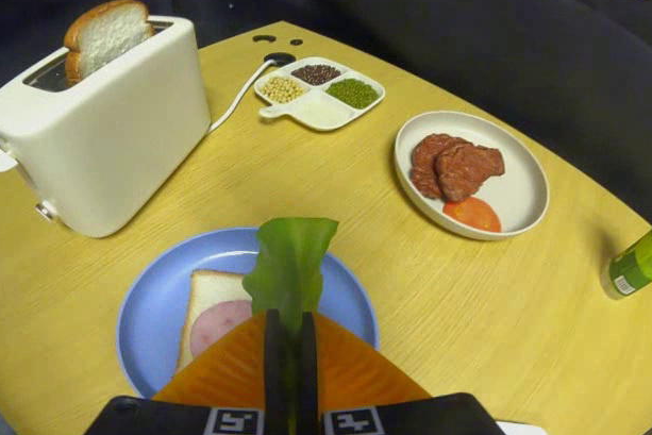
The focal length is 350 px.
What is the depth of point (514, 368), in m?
0.221
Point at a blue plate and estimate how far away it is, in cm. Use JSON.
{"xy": [159, 290], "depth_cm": 25.5}
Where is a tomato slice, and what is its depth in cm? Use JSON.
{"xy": [472, 213], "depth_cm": 33.4}
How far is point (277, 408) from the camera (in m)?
0.071
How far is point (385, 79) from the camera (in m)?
0.534
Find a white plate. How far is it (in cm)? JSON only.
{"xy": [520, 190], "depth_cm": 36.2}
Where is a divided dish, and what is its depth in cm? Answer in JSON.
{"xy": [319, 94], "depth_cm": 46.4}
